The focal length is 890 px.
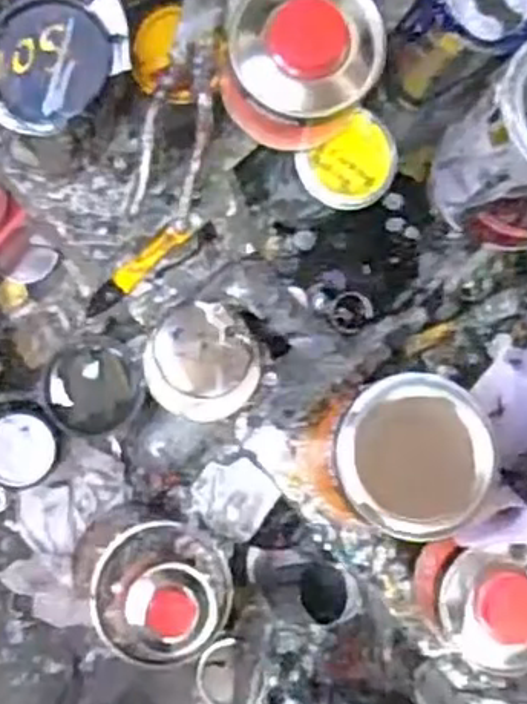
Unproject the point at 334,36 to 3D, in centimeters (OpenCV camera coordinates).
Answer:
(4.5, -20.4, 57.5)

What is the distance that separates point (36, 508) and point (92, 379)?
196 mm

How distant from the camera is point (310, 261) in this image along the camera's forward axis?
74.2 cm

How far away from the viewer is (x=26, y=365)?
4.091 ft

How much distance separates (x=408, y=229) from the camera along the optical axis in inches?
30.22

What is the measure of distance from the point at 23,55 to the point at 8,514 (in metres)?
0.789

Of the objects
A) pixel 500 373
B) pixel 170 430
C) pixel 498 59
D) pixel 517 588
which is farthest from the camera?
pixel 170 430

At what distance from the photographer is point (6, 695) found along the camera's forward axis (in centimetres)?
119.1

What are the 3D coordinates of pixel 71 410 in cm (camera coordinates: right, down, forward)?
(-26.6, 8.0, 120.2)

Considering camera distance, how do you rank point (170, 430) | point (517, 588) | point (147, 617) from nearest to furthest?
point (517, 588), point (147, 617), point (170, 430)

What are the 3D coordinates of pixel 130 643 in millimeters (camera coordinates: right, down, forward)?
(-153, 332, 1008)

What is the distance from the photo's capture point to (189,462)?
1.250 m

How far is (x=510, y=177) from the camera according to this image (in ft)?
1.869

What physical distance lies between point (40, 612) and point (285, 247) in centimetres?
73.1

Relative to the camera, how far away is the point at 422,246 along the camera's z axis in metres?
0.771

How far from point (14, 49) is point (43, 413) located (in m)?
0.667

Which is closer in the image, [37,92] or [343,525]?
[37,92]

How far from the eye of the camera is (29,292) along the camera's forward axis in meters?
1.260

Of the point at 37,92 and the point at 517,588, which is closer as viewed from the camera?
the point at 37,92

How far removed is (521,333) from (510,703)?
0.300m

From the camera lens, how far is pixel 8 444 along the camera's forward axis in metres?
1.128

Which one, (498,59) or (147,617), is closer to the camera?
(498,59)

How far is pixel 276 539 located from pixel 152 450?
0.225 meters
